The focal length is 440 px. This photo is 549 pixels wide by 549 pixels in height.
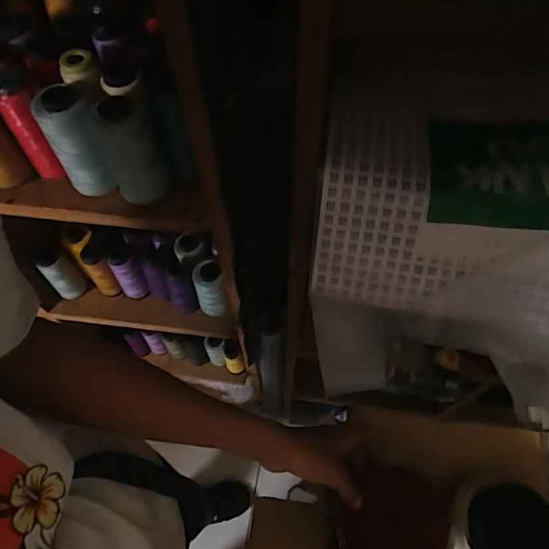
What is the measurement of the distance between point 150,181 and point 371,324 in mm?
264

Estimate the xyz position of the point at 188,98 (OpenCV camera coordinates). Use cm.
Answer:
(-7.3, -15.0, 37.1)

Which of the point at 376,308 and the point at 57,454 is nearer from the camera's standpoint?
the point at 57,454

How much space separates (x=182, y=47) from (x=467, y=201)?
0.869ft

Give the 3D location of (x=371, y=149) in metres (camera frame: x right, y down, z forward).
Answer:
(0.087, -0.112, 0.387)

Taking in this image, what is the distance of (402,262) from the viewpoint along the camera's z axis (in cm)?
40.9

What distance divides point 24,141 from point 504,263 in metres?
0.48

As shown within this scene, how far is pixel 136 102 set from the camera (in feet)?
1.28

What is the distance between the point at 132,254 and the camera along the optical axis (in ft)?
2.24

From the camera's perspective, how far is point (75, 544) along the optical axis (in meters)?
0.34

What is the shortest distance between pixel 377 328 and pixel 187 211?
0.760 ft

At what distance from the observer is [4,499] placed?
0.28 metres

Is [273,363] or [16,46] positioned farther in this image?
[273,363]

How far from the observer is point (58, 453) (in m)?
0.32

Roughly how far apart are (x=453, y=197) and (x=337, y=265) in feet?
0.40

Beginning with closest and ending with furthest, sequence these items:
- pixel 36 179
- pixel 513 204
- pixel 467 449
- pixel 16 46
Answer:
pixel 513 204, pixel 16 46, pixel 36 179, pixel 467 449

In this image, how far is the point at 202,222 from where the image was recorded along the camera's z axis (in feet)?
1.58

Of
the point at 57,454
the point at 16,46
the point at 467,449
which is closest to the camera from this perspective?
the point at 57,454

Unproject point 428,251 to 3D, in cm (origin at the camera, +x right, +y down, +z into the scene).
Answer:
(14.1, -2.1, 39.8)

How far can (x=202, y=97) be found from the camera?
1.206 feet

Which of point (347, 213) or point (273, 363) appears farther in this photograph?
point (273, 363)

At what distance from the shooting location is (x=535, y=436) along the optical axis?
0.56 m

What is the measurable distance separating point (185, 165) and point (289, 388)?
1.595ft
